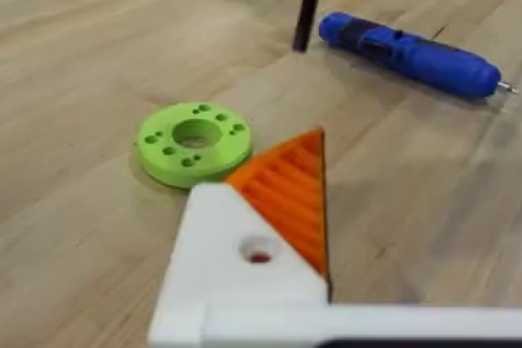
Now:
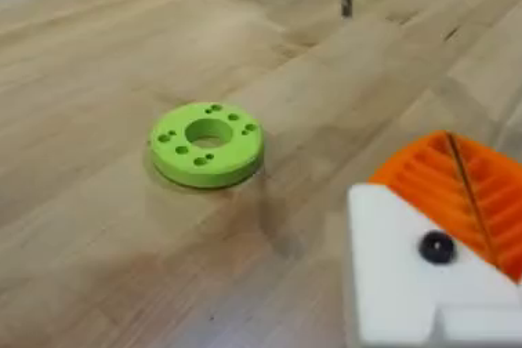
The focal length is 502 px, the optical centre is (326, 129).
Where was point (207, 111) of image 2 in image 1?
[195, 111]
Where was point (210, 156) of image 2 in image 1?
[198, 157]
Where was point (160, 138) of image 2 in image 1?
[147, 139]
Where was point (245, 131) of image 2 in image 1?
[233, 132]
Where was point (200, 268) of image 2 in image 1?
hidden
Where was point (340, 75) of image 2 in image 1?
[328, 74]
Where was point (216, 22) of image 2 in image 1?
[203, 22]
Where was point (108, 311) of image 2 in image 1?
[95, 315]
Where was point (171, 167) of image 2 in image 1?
[158, 169]
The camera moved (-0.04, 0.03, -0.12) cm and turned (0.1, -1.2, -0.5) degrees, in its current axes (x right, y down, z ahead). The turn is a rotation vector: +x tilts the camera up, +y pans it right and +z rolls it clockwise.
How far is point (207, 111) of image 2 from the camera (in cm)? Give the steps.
In image 1: (195, 111)
Lens distortion: small
With the camera's turn undone = (195, 111) rotated by (-0.1, 1.2, 0.5) degrees = (206, 111)
Parallax in x = 206 - 207 = -1 px, too small to triangulate
Estimated depth: about 42.3 cm
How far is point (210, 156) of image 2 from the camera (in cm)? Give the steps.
In image 1: (198, 157)
Lens distortion: small
With the camera's turn undone = (198, 157) rotated by (-0.1, 1.2, 0.5) degrees = (209, 157)
Parallax in x = 209 - 210 = -1 px, too small to triangulate
Estimated depth: about 38.2 cm
